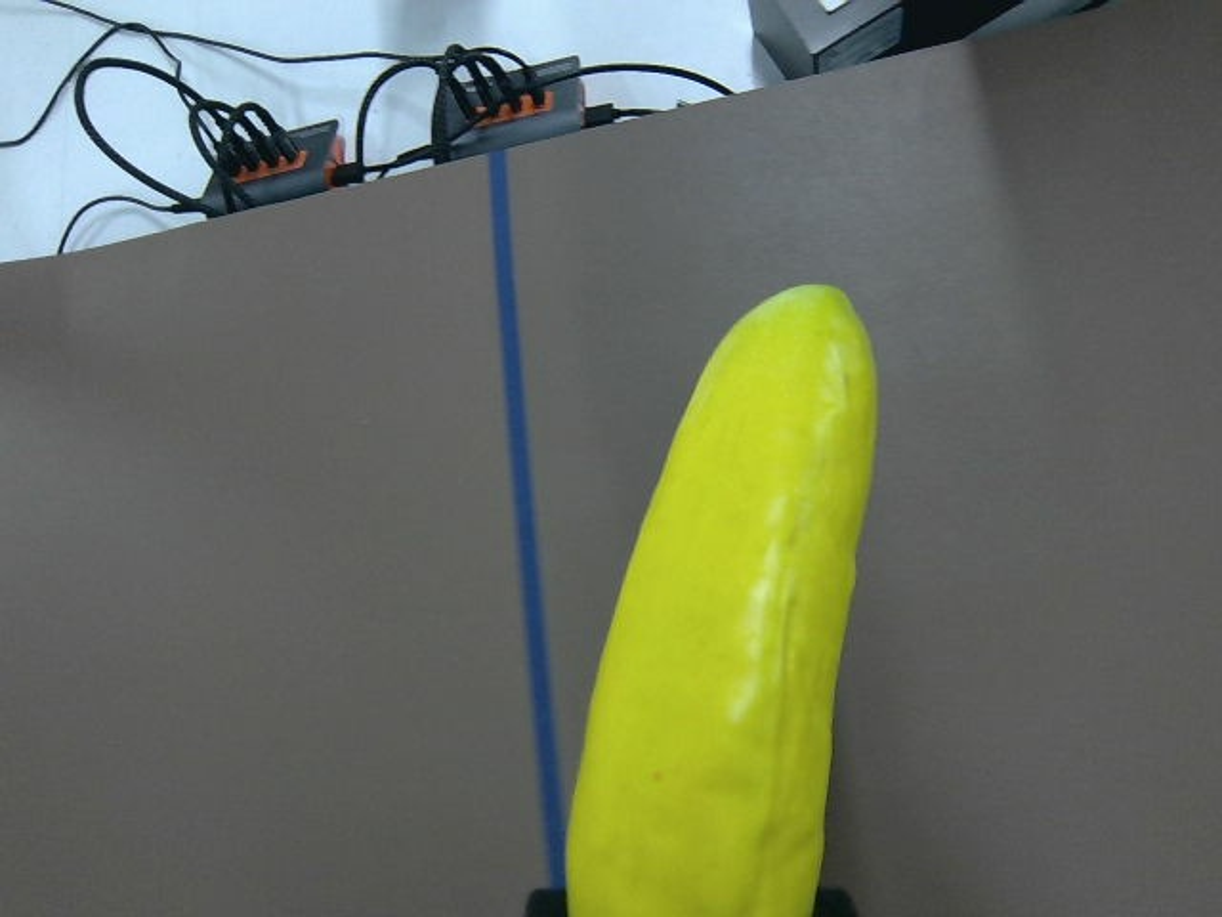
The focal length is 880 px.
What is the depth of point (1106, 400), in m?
0.364
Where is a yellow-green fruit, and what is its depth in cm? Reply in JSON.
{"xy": [707, 759], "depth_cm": 12.9}
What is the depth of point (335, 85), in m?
0.625
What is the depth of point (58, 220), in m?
0.671
